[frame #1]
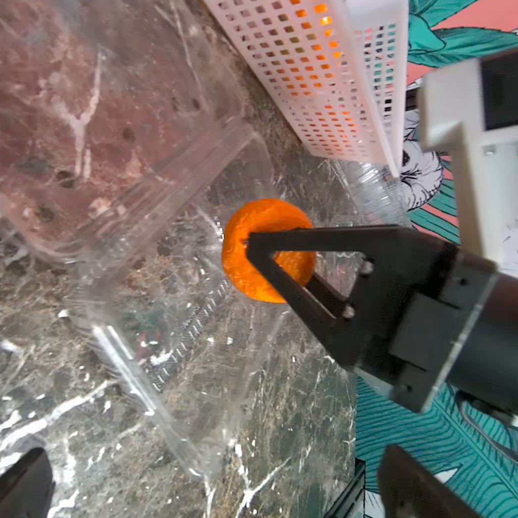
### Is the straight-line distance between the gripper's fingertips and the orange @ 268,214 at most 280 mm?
yes

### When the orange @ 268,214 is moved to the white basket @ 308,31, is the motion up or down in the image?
up

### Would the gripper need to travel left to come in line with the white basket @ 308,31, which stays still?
no

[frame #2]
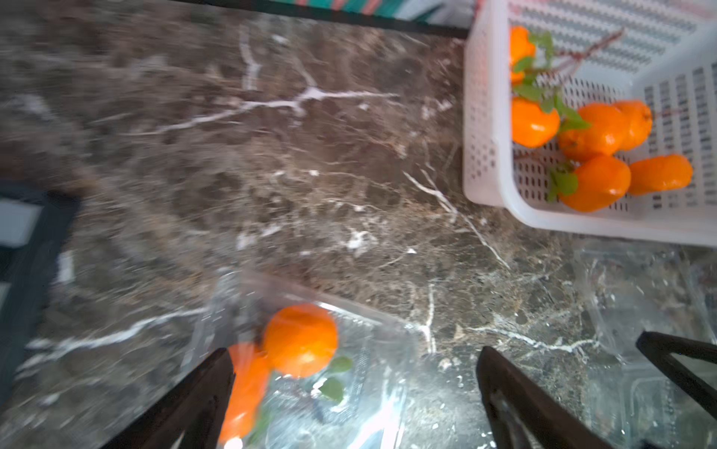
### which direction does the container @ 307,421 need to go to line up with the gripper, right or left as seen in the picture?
right

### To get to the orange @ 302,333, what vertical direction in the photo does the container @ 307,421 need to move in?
up

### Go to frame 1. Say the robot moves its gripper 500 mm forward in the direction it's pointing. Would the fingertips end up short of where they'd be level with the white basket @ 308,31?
no

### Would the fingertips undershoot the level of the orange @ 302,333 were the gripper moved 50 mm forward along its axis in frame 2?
yes

